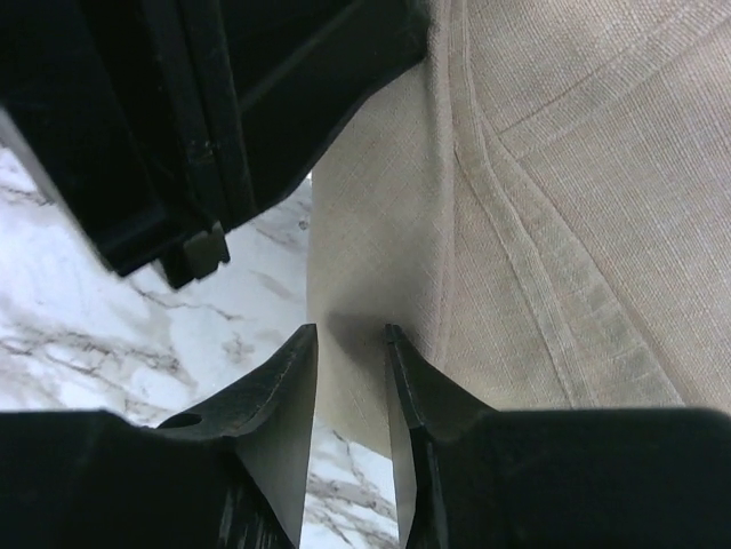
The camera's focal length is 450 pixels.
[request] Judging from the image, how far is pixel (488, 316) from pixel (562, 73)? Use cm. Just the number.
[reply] 8.5
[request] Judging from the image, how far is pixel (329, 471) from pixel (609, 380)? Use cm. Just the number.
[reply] 13.9
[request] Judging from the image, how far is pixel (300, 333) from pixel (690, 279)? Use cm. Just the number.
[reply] 12.9
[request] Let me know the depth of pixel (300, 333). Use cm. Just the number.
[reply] 13.6
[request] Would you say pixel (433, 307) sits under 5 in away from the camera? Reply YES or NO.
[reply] NO.
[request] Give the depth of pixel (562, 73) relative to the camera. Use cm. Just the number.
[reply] 13.2
